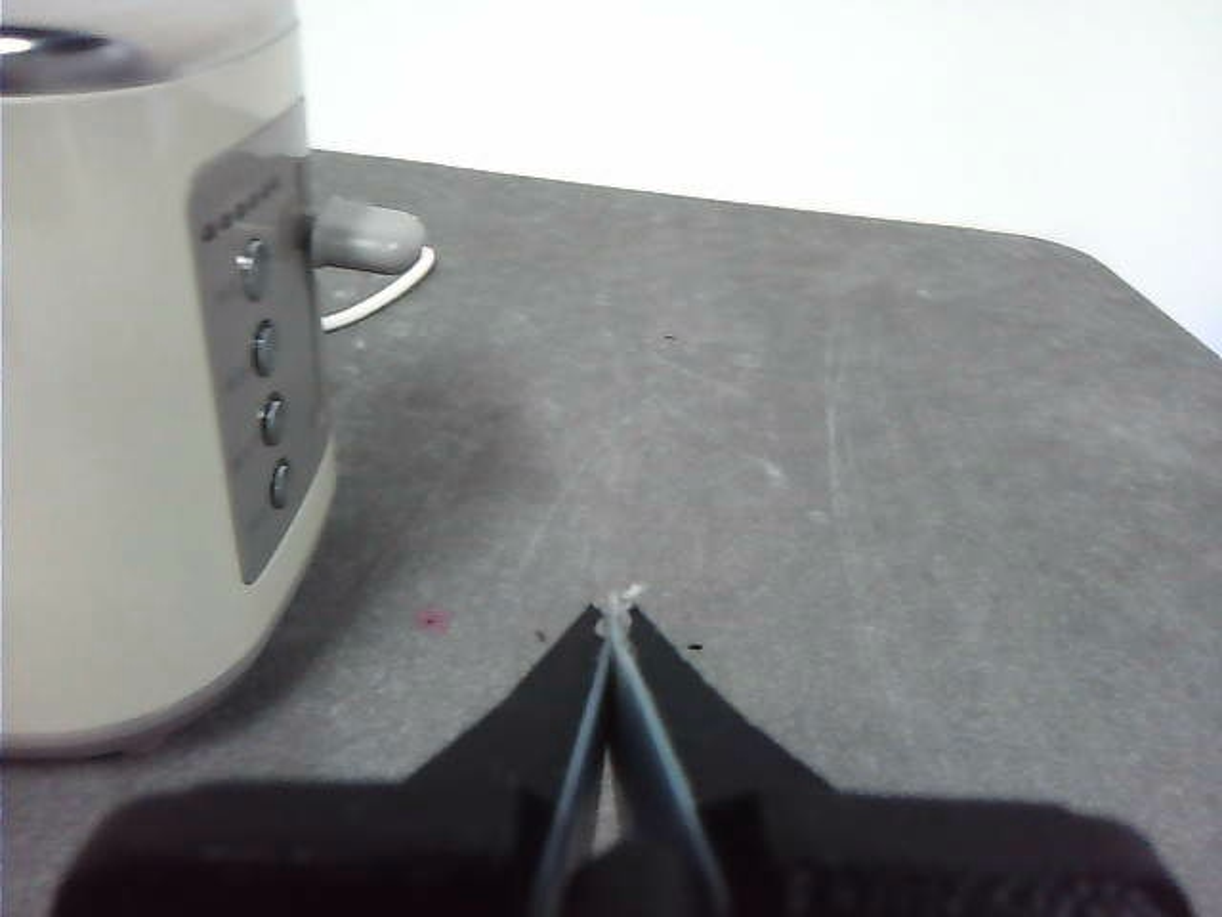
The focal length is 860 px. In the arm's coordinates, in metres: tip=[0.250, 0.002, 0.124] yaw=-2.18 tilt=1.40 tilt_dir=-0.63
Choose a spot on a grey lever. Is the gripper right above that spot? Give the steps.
Grey lever: pixel (369, 234)
Where the gripper would land: below the image
Error right in the image ≈ -0.075 m
Error up in the image ≈ 0.138 m
Image right, in the arm's axes = (cos(yaw), sin(yaw)) = (cos(-2.18), sin(-2.18)) = (-0.572, -0.820)
Image up, in the arm's axes = (-sin(yaw), cos(yaw)) = (0.820, -0.572)
Move = error right · image right + error up · image up = -0.075 · (-0.572, -0.820) + 0.138 · (0.820, -0.572) = (0.156, -0.017) m
Target = tip + move = (0.250, 0.002) + (0.156, -0.017) = (0.406, -0.015) m
Length of the move = √(0.156² + (-0.017)²) = 0.157 m
Lined up (within 0.02 m)? 0.157 ≥ 0.02, so no
